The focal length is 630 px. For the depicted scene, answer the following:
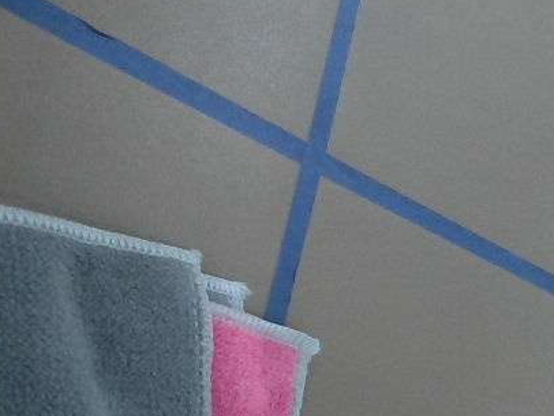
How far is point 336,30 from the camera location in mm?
298

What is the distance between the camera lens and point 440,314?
0.294 meters

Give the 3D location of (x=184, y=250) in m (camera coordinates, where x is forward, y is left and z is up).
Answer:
(0.239, 0.035, -0.016)

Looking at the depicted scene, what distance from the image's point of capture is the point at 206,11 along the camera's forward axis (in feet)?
0.883

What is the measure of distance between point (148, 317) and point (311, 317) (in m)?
0.074

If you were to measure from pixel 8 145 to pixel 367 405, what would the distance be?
17.5cm

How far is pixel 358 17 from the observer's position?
1.001 ft

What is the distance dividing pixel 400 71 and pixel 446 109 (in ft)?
0.102

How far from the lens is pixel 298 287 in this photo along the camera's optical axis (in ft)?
0.862

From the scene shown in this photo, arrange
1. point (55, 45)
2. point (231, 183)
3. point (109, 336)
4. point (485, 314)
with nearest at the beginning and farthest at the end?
point (109, 336)
point (55, 45)
point (231, 183)
point (485, 314)

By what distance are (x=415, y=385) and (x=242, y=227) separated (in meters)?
0.105

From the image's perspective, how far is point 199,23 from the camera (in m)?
0.267

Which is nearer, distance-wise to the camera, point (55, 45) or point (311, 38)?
point (55, 45)

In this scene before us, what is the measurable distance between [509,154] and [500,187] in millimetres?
20

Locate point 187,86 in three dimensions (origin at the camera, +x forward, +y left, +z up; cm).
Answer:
(25.8, 3.6, 4.9)

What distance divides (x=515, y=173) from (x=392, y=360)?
12.4cm

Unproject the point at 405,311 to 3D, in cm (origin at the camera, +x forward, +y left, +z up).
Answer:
(28.5, -5.8, -4.7)

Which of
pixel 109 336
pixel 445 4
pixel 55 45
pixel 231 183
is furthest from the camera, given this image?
pixel 445 4

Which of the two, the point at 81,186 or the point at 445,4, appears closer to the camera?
the point at 81,186

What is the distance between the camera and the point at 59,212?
225 mm

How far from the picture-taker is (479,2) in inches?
13.57

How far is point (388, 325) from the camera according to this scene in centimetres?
27.9

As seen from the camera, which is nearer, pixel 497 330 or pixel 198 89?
pixel 198 89
